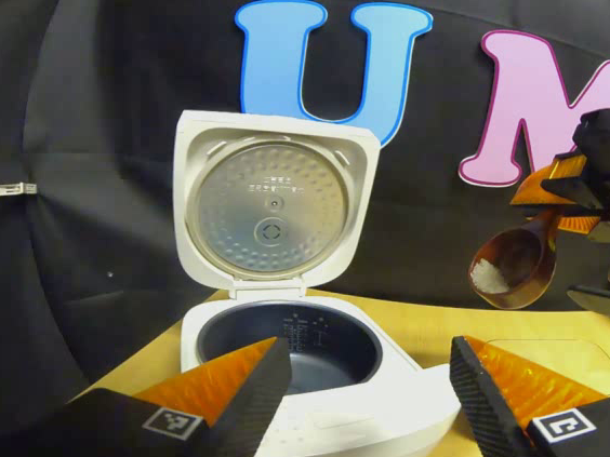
viewer distance to point (x=423, y=62): 0.467 meters.
point (x=438, y=72) depth value: 0.470 meters.
point (x=157, y=171) depth: 0.663 meters.
which farther point (x=227, y=101) vs point (x=287, y=1): Point (x=227, y=101).
estimated 3D distance, point (x=605, y=385) to point (x=408, y=222): 0.513 meters.
direct distance point (x=423, y=62)–point (x=227, y=101): 0.346 meters.
depth to point (x=408, y=222): 0.609 meters.
point (x=605, y=385) depth from viewpoint: 0.364 meters.
